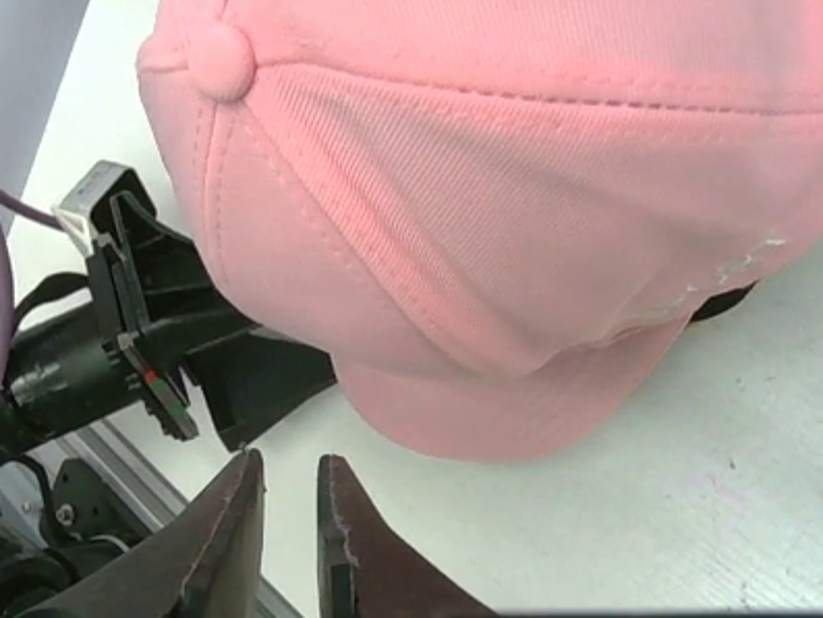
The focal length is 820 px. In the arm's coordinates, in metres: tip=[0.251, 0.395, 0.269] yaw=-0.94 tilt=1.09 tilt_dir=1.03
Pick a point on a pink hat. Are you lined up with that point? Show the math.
Pink hat: at (484, 123)
Going straight down, the gripper lands at: (660, 458)
Offset right in the image ≈ 0.031 m (measured in the arm's xy plane; from this camera angle, the point appears left of the landing spot)
Offset up in the image ≈ 0.066 m
Image right, in the arm's axes = (cos(yaw), sin(yaw)) = (cos(-0.94), sin(-0.94)) = (0.590, -0.808)
Image up, in the arm's axes = (-sin(yaw), cos(yaw)) = (0.808, 0.590)
Move = offset right · image right + offset up · image up = 0.031 · (0.590, -0.808) + 0.066 · (0.808, 0.590) = (0.072, 0.014) m
Goal = tip + move = (0.251, 0.395) + (0.072, 0.014) = (0.323, 0.409) m
Distance to move = √(0.072² + 0.014²) = 0.073 m
Lined up (within 0.02 m)? 0.073 ≥ 0.02, so no
